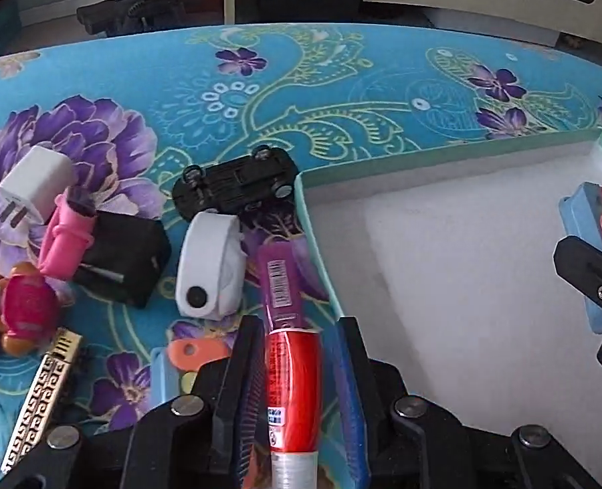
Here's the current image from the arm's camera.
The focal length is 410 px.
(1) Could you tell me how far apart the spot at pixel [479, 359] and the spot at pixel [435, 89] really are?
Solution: 24.2 centimeters
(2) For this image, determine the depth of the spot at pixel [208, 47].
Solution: 34.0 centimeters
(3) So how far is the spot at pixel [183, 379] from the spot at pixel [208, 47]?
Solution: 29.8 centimeters
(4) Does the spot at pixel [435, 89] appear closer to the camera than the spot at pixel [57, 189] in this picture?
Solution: no
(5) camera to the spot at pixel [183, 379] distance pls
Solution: 16.6 centimeters
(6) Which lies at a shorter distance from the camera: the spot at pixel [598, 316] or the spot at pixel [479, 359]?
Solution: the spot at pixel [598, 316]
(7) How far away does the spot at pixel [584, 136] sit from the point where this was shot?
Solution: 28.9 centimeters
